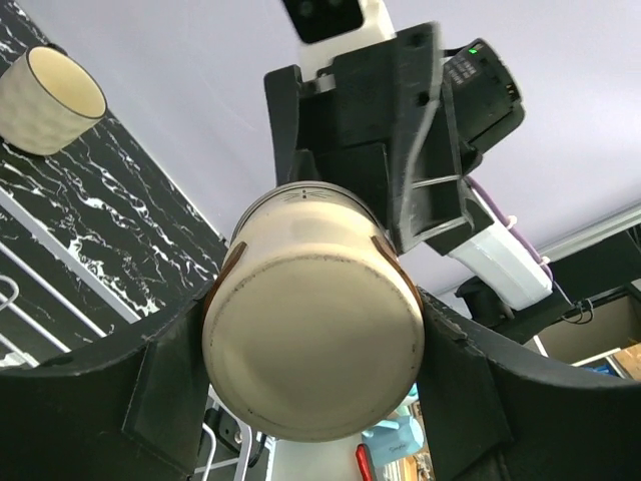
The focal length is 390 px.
Along the viewing direction, how far away is pixel 183,38? In mm, please. 622
How far off is pixel 298,450 from whoever took this picture? In mm, please. 613
From the camera, how far is pixel 409,414? In mm, please. 804
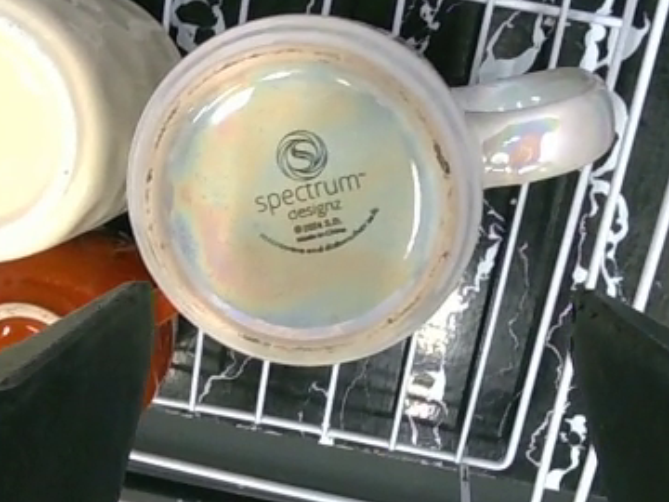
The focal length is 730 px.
Along the viewing direction, how far away is pixel 549,151? In mm, please. 182
How far off is pixel 445,406 from whoever took this picture? In mm, please. 329
From the camera, how far is pixel 513,396? In mm, please. 324
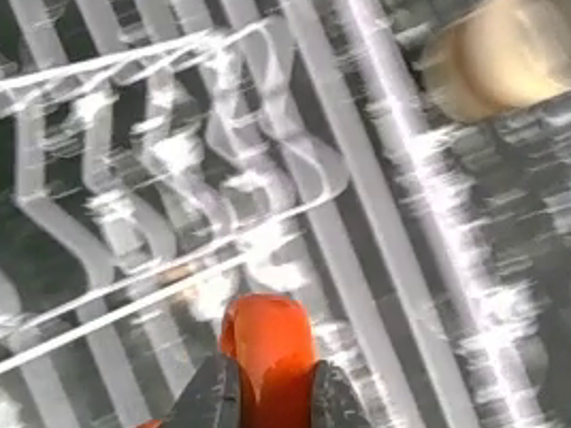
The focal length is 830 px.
Along the viewing direction, how far away is pixel 329,269? In mm, please. 459
How far off is pixel 273,250 from whoever took this picture? In mm, please. 442
From the camera, how far is pixel 290,45? In mm, please. 479
